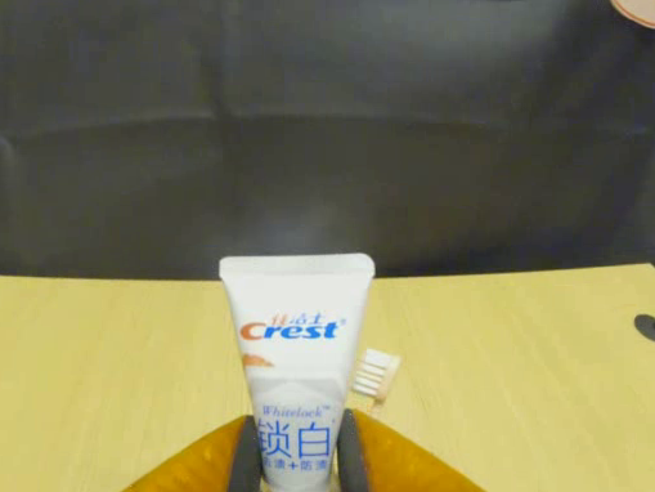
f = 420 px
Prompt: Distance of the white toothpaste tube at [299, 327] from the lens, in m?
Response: It's 0.100 meters away.

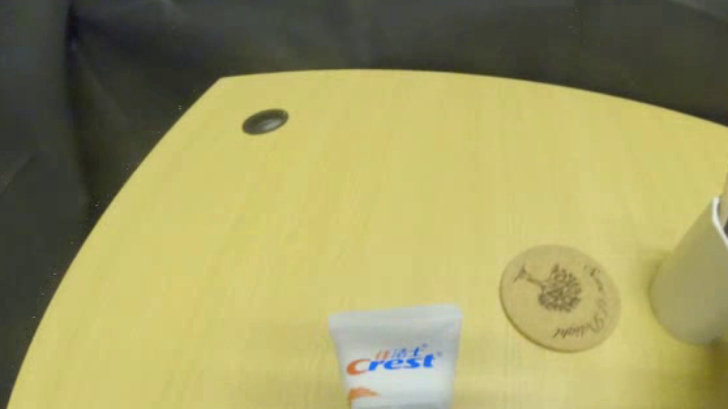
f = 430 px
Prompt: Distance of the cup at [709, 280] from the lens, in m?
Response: It's 0.218 meters away.

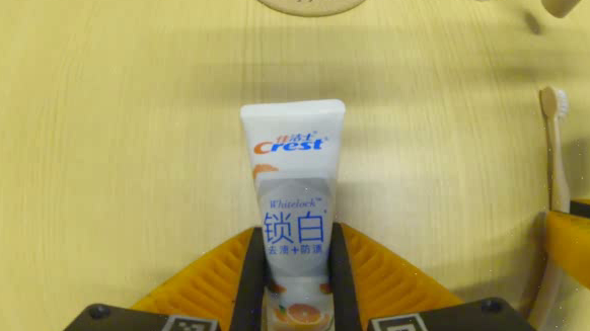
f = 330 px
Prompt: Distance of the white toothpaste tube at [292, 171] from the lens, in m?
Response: It's 0.120 meters away.

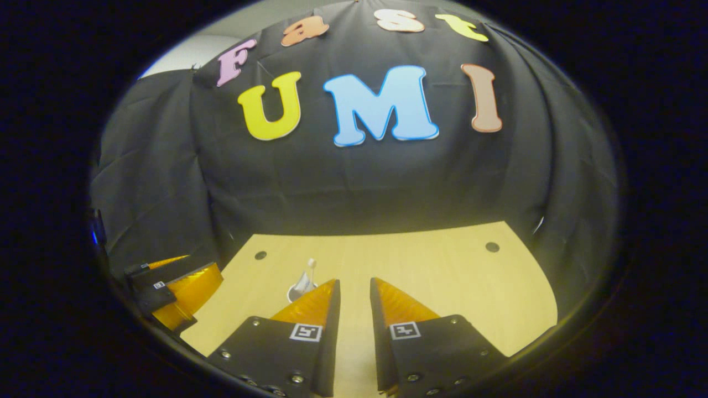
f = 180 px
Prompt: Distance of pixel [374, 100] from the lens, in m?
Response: It's 0.461 meters away.

